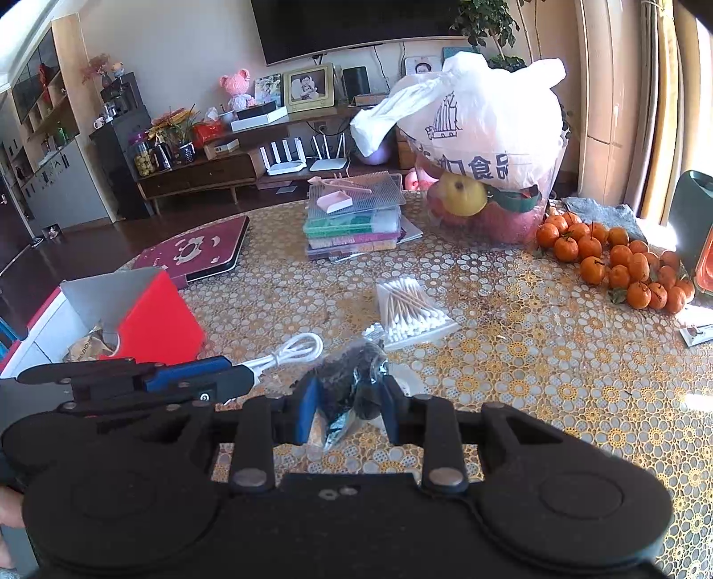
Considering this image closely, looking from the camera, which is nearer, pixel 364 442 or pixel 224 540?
pixel 224 540

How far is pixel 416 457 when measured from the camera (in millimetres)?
241

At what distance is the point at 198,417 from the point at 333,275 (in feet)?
1.20

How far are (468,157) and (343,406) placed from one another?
32.1 centimetres

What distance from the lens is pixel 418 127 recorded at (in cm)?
35.3

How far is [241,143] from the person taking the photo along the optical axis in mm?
1795

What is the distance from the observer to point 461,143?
0.33 meters

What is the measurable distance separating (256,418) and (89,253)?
9.995ft

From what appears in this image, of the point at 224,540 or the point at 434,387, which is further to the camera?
the point at 434,387

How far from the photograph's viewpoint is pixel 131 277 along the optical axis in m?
0.34

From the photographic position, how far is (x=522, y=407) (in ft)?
0.82

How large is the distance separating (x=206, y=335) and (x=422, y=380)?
0.883ft

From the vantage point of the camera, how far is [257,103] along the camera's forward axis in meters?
1.75

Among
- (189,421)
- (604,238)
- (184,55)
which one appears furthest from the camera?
(184,55)

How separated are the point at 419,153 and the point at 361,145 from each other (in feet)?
0.41

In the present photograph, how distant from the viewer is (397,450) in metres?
0.25

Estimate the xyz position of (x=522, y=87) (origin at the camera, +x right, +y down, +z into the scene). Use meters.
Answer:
(0.204, -0.256, 0.292)

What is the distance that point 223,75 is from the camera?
168.6 cm

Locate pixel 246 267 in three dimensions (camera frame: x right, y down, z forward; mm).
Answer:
(-159, -58, 496)

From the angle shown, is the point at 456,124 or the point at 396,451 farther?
the point at 456,124

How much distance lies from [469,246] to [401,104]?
0.700 ft

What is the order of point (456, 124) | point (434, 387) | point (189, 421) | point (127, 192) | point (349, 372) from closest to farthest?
point (189, 421) → point (349, 372) → point (434, 387) → point (456, 124) → point (127, 192)

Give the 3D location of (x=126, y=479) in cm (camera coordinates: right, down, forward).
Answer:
(-4.3, 3.4, 4.7)
